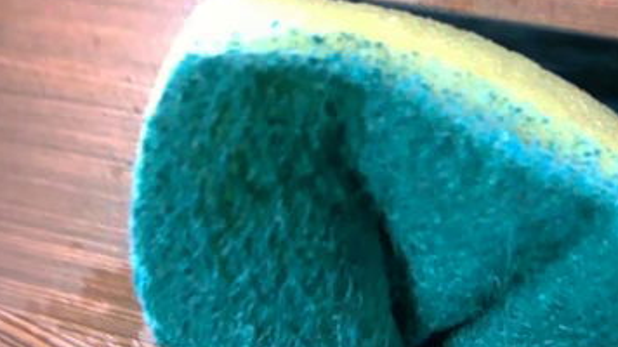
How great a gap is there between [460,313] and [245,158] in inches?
1.21

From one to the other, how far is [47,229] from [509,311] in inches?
11.50

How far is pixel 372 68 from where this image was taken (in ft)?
0.175

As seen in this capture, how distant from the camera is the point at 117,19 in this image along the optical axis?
316mm

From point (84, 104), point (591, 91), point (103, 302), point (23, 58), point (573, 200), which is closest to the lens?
point (573, 200)

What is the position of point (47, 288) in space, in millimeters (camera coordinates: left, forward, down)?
(132, 301, 59)

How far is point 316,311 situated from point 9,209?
0.301 m

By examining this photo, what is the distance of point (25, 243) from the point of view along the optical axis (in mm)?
312

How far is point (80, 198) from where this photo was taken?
30.3cm

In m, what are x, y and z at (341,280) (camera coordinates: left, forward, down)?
(-0.004, 0.063, 0.012)

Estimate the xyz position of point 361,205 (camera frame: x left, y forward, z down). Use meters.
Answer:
(-0.006, 0.061, 0.004)

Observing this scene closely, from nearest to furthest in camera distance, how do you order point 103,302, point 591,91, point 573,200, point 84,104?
point 573,200 → point 591,91 → point 103,302 → point 84,104

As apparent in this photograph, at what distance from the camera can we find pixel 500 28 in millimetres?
192

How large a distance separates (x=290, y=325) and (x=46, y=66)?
30.7cm

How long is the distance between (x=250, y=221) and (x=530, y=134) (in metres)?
0.030

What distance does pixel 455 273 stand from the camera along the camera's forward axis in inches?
2.42

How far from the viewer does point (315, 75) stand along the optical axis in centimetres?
5.4

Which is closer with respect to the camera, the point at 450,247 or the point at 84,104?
the point at 450,247

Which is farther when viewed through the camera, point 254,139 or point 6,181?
point 6,181

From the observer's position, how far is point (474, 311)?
64 mm

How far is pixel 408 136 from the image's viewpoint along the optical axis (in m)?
0.055

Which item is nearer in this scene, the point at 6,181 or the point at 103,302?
the point at 103,302
